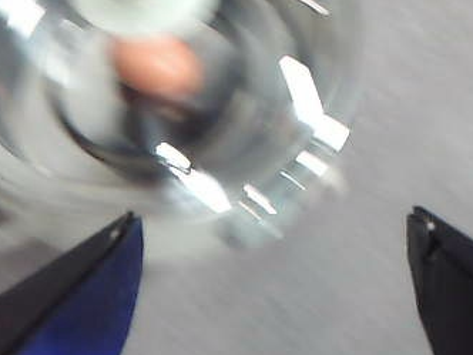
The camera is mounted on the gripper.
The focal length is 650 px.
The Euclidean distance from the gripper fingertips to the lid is eight inches.
